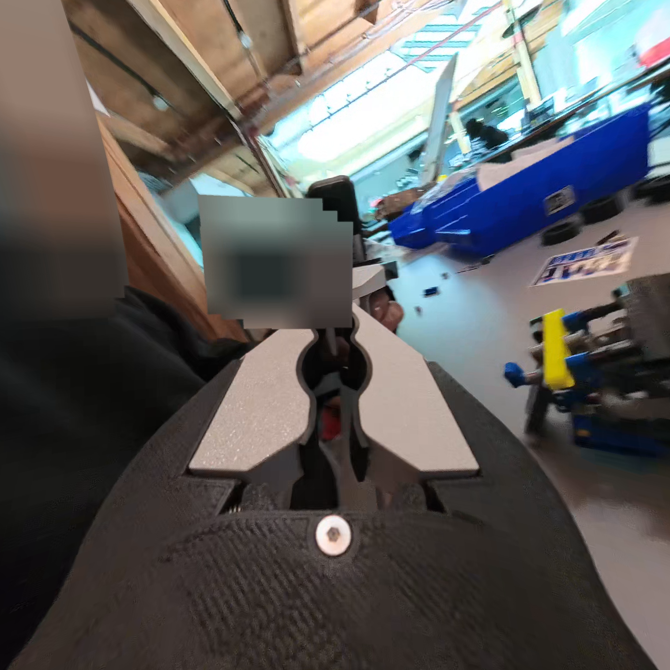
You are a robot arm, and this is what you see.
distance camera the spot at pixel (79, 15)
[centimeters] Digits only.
237.7
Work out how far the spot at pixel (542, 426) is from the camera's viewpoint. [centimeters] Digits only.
18.0
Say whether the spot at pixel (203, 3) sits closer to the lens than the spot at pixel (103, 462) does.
No
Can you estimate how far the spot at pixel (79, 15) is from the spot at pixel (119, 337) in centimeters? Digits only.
389.4
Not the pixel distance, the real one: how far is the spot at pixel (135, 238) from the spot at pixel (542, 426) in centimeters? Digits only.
84.3
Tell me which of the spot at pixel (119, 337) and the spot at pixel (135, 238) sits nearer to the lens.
spot at pixel (119, 337)
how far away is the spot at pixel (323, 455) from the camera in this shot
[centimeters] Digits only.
25.9
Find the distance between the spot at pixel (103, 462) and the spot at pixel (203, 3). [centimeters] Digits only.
435.9
